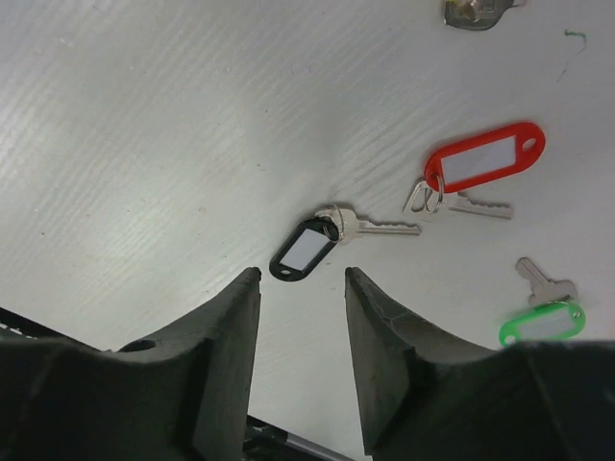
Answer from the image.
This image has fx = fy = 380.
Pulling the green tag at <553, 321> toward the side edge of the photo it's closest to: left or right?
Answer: right
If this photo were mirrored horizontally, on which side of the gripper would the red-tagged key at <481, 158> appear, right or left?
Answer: left
